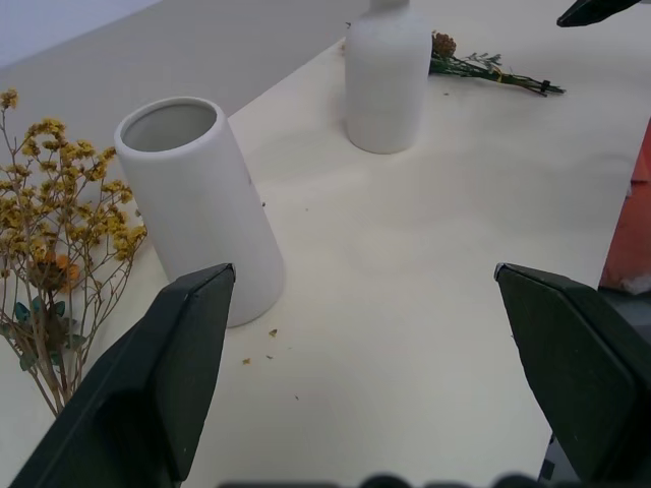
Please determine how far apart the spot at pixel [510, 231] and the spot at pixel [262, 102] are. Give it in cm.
Approx. 30.9 centimetres
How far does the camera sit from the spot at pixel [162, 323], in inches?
Approx. 2.7 inches
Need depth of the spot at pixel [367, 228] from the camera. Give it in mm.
Approx. 328 millimetres
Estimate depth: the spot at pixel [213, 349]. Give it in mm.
Approx. 85 millimetres
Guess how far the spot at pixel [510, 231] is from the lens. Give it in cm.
Approx. 31.3 centimetres
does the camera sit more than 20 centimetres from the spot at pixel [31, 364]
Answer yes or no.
Yes
